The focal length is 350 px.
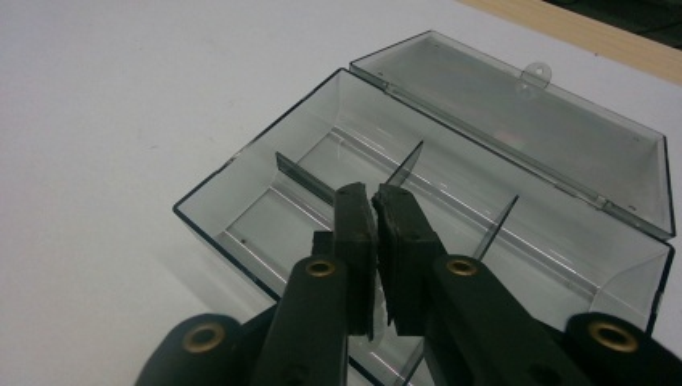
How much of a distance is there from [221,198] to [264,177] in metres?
0.03

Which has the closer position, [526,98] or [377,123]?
[377,123]

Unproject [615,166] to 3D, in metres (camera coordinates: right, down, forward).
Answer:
(0.179, -0.018, 0.225)

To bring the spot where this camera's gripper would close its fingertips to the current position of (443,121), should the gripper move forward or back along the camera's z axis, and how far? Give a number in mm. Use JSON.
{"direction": "forward", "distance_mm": 76}

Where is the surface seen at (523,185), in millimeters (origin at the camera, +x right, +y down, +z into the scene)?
(100, -4, 190)

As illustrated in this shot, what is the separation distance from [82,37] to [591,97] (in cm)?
40.6

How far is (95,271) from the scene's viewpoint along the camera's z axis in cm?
18.3

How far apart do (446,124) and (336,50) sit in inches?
5.46

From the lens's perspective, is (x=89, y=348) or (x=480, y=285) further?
(x=89, y=348)

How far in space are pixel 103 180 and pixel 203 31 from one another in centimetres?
15.5

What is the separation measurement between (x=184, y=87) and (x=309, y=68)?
3.73 inches

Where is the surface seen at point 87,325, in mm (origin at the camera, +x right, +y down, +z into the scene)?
(-123, 64, 169)

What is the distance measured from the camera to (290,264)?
187 mm

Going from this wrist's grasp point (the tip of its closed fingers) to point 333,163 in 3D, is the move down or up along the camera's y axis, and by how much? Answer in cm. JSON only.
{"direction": "up", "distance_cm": 2.8}

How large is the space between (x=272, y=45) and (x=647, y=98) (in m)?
0.29

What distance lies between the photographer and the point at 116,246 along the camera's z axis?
0.624 ft

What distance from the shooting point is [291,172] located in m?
0.20

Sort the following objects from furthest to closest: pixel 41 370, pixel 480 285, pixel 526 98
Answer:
pixel 526 98 > pixel 41 370 > pixel 480 285

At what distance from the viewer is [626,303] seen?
0.16 meters

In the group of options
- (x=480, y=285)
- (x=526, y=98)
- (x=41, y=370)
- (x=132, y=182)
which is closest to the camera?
(x=480, y=285)

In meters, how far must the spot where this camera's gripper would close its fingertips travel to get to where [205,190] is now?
0.09

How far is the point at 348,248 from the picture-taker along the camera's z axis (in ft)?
0.26

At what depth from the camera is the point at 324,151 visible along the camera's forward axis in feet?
0.74

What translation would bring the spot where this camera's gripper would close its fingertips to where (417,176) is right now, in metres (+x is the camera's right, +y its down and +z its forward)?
(0.039, -0.019, 0.105)

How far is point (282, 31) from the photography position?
11.65 inches

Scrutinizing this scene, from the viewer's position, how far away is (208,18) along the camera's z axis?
0.30 metres

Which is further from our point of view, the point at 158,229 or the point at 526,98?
the point at 526,98
